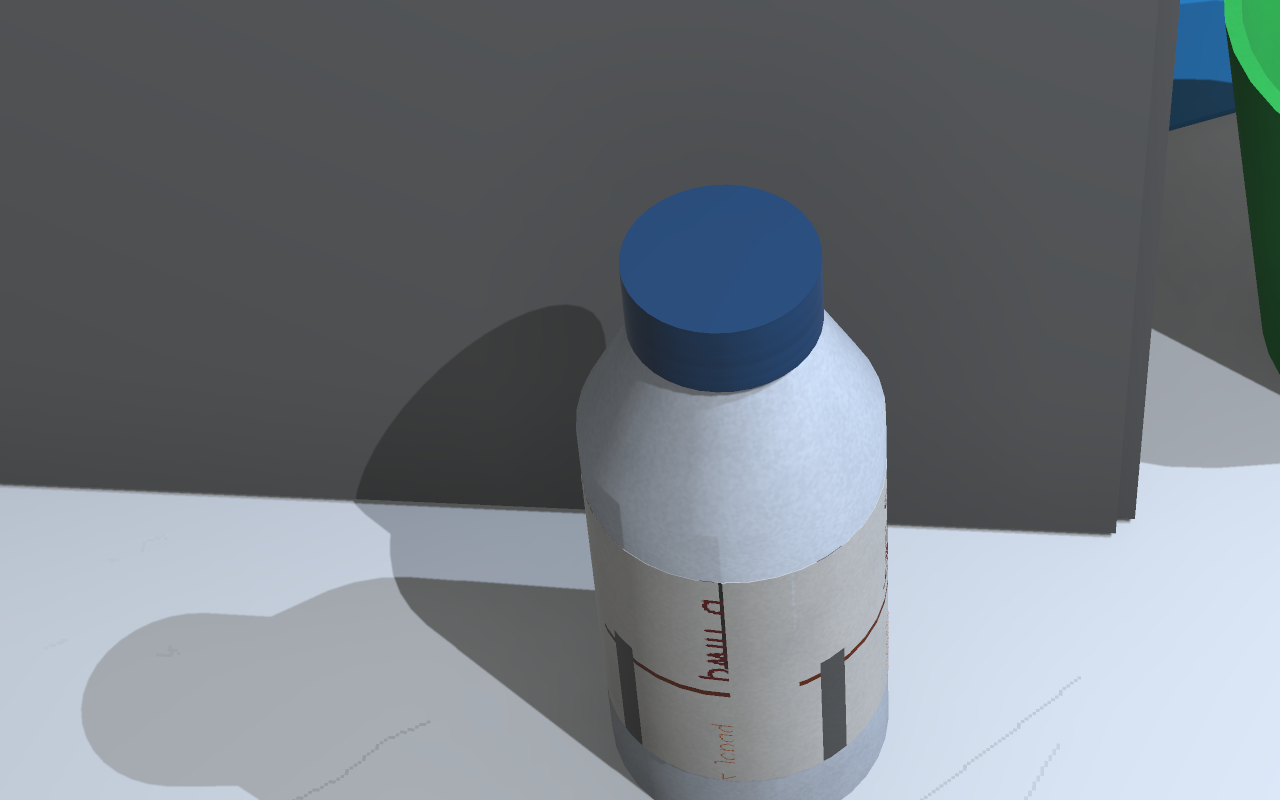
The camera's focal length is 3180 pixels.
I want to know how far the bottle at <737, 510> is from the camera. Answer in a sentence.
Its depth is about 47.8 cm.
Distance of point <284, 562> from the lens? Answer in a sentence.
Its depth is about 58.5 cm.
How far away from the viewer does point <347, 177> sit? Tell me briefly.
Close to 52.6 cm.
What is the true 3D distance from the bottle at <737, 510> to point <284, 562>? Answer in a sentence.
I get 13.4 cm.
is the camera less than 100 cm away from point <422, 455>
yes
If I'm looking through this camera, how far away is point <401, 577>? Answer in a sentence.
Point <401, 577> sits about 58.1 cm away.
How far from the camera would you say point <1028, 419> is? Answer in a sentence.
It's roughly 55.4 cm from the lens.
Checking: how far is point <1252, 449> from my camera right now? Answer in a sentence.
I'd estimate 58.7 cm.
